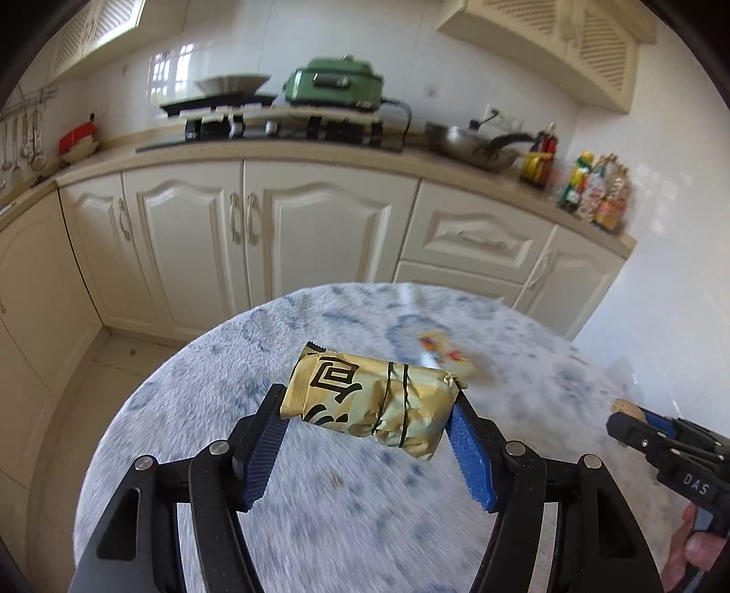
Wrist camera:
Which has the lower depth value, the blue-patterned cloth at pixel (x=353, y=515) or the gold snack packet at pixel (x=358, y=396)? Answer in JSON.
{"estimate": "gold snack packet"}
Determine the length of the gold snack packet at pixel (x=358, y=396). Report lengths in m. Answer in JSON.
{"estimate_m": 0.063}
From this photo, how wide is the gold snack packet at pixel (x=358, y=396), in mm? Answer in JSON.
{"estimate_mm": 32}
